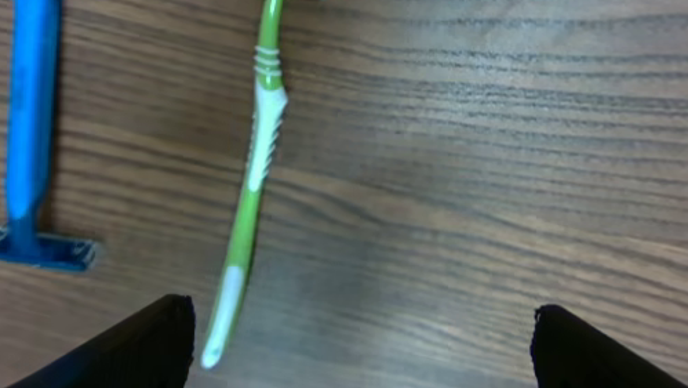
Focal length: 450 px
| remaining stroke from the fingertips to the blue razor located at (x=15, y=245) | 6 cm |
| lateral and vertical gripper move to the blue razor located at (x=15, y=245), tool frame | Left: 13 cm; down: 3 cm |
